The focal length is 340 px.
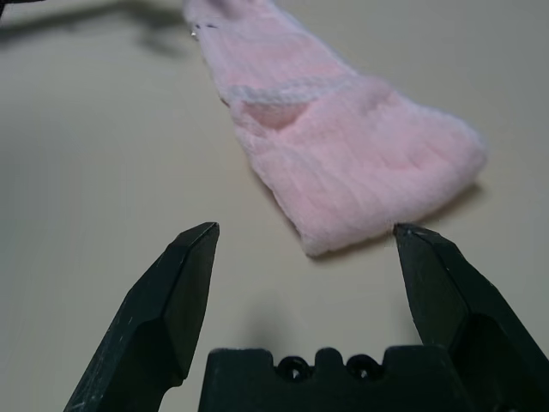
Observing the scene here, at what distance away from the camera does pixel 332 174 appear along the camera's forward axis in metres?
0.214

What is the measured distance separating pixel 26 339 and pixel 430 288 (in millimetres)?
175

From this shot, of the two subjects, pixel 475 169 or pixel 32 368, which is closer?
pixel 32 368

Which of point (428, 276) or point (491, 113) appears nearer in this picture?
point (428, 276)

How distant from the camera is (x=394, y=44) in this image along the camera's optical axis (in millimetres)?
366

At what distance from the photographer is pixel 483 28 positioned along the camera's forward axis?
15.60 inches

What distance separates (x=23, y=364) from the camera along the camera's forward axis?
0.149 m

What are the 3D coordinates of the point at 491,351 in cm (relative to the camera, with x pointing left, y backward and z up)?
(-4.8, -7.3, -3.1)

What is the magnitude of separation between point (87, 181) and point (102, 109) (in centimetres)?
8.8

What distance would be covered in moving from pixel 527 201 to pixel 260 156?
174 mm

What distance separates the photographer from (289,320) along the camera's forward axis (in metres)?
0.163

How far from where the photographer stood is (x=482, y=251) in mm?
190

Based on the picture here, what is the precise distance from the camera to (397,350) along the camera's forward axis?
63mm

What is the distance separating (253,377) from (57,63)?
0.385 meters

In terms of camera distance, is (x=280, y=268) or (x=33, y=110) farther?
(x=33, y=110)

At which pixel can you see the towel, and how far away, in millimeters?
(343, 146), 228 millimeters

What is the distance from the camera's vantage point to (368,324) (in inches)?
6.38

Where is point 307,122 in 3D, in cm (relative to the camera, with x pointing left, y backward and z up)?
(-2.6, -23.7, 6.0)
